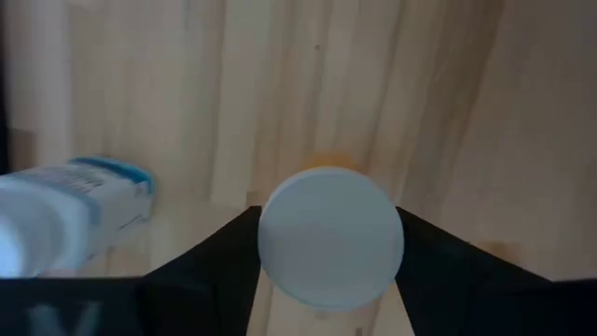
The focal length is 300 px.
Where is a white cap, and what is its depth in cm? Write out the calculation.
Location: (330, 224)
Edge pixels: (258, 238), (403, 238)
Apparent size = 403 - 258 = 145 px
True size: about 4.2 cm
Distance = focal length * true size / apparent size = 300 * 4.2 / 145 = 8.7 cm
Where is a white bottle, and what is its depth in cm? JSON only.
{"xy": [71, 203], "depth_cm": 13.4}
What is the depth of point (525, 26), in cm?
15.6
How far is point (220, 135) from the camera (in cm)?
18.1
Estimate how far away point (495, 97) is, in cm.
16.5
